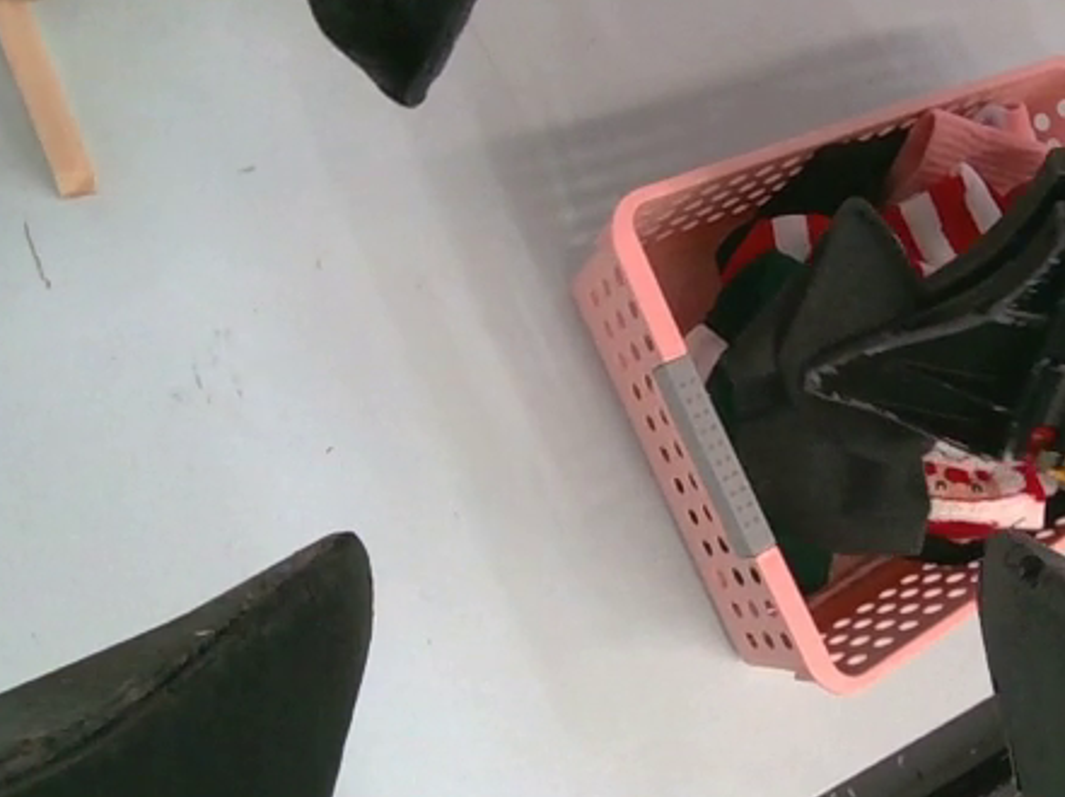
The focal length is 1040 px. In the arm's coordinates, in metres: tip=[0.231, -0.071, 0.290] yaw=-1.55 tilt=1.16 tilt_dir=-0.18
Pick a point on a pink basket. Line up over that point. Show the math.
Pink basket: at (860, 655)
Where the gripper would land: (369, 634)
Offset right in the picture ≈ 0.183 m
Offset up in the picture ≈ -0.009 m
Picture right, in the arm's axes = (cos(yaw), sin(yaw)) = (cos(-1.55), sin(-1.55)) = (0.021, -1.000)
Picture up, in the arm's axes = (-sin(yaw), cos(yaw)) = (1.000, 0.021)
Move = offset right · picture right + offset up · picture up = 0.183 · (0.021, -1.000) + (-0.009) · (1.000, 0.021) = (-0.005, -0.183) m
Goal = tip + move = (0.231, -0.071) + (-0.005, -0.183) = (0.226, -0.254) m
Distance to move = √((-0.005)² + (-0.183)²) = 0.183 m
Already lined up (within 0.02 m)? 0.183 ≥ 0.02, so no
